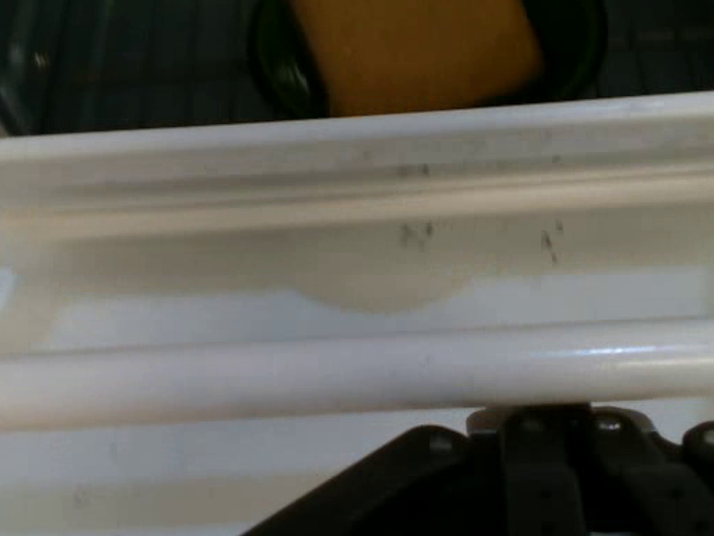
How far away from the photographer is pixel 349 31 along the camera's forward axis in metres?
0.380

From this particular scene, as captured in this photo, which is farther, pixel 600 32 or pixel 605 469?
pixel 600 32

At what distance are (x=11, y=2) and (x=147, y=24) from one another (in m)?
0.092

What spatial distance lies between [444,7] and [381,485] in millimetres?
308

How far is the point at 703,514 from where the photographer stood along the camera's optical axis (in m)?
0.103

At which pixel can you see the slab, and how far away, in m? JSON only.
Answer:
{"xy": [406, 7], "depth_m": 0.385}

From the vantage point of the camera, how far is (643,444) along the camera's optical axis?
5.06 inches

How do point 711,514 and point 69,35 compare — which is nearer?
point 711,514

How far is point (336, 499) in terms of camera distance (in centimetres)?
11.8

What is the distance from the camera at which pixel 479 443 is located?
0.137m

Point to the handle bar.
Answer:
(357, 371)

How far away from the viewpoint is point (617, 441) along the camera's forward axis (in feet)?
0.427

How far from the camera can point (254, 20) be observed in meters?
0.378

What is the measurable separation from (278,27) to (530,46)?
0.383 feet

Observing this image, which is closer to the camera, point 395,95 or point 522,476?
point 522,476

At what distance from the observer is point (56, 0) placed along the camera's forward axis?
471mm

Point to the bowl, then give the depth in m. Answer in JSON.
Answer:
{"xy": [566, 16], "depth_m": 0.376}

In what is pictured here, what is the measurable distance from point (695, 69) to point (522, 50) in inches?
4.80

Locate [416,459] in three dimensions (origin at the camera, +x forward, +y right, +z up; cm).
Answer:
(12.7, 0.9, -2.9)

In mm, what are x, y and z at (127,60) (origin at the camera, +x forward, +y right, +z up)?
(484, -130, 118)
